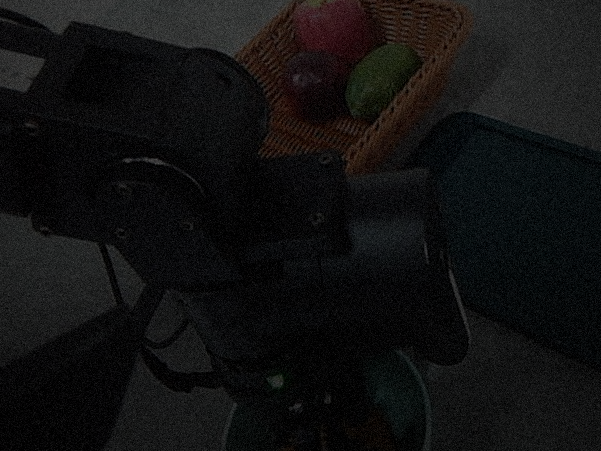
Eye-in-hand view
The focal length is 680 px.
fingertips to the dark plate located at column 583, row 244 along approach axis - 32.5 cm
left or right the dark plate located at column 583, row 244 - Right
